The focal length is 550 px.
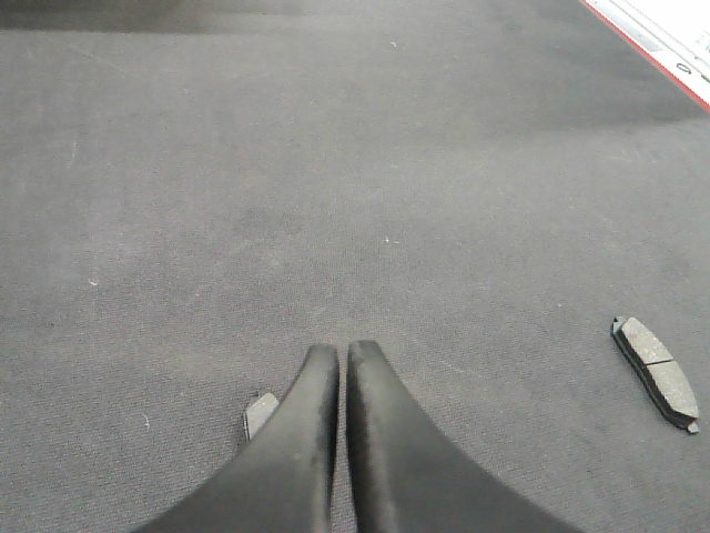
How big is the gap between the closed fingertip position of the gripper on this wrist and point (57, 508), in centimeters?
32.3

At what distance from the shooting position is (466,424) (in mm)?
432

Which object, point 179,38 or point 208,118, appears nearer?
point 208,118

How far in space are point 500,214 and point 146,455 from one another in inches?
16.72

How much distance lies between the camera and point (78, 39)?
0.722m

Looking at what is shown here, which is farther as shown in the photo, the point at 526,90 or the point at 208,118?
the point at 526,90

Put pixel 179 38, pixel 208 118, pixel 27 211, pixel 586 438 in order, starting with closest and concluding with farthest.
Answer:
pixel 586 438 < pixel 27 211 < pixel 208 118 < pixel 179 38

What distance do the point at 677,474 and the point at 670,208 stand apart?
0.394 meters

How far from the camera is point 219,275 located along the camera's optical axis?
492mm

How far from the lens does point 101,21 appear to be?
758mm

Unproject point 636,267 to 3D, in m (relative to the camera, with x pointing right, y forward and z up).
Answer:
(0.310, 0.583, -0.026)

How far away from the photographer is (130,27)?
761 mm

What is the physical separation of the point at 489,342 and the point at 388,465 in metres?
0.437

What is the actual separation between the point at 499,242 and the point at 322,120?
266 millimetres

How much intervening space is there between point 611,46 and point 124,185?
33.39 inches

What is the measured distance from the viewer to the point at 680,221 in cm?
65.0

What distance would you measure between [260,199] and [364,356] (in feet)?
1.530

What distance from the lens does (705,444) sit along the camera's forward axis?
1.283 feet

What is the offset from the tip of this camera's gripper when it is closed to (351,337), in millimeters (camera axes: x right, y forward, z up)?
(7, 349, -51)

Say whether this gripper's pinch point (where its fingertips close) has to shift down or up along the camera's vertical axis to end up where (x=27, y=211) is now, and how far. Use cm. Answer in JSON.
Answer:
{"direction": "up", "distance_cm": 5.9}

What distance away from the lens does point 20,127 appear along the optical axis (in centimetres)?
58.9

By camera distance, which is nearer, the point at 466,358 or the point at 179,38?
the point at 466,358

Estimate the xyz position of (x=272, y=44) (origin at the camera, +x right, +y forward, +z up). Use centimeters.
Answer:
(-10.1, 78.8, 28.4)

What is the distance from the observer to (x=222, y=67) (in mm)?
729

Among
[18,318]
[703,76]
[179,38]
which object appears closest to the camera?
[18,318]

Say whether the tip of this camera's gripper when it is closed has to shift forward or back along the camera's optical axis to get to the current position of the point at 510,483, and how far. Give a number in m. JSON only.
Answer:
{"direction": "forward", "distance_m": 0.229}

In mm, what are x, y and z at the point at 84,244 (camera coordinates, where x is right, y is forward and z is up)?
(-231, 493, -2)
